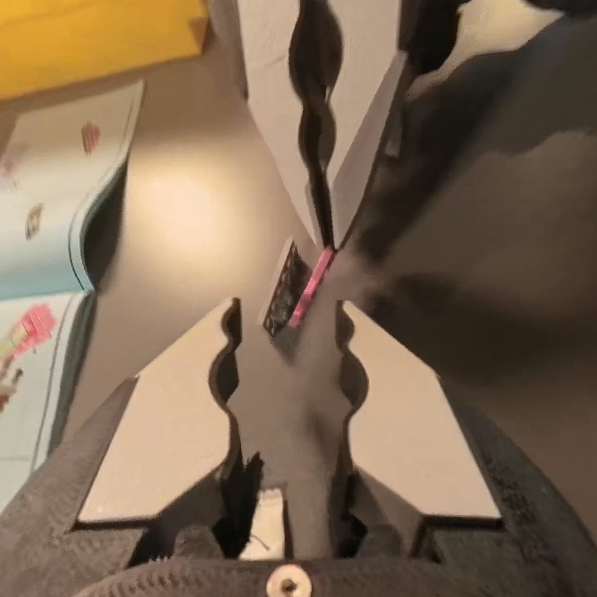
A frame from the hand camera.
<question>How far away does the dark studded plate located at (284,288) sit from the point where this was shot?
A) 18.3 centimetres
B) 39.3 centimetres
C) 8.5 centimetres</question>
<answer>A) 18.3 centimetres</answer>
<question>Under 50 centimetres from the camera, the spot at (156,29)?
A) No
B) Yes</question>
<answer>B) Yes</answer>
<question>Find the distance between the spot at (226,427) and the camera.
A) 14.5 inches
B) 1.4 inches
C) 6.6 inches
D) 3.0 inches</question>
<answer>D) 3.0 inches</answer>
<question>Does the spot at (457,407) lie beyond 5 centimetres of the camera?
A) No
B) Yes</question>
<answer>B) Yes</answer>
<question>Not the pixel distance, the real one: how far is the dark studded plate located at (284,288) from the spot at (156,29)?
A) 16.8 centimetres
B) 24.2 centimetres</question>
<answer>B) 24.2 centimetres</answer>
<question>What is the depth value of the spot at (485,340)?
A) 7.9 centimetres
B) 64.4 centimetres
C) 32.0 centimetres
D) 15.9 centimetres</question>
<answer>D) 15.9 centimetres</answer>
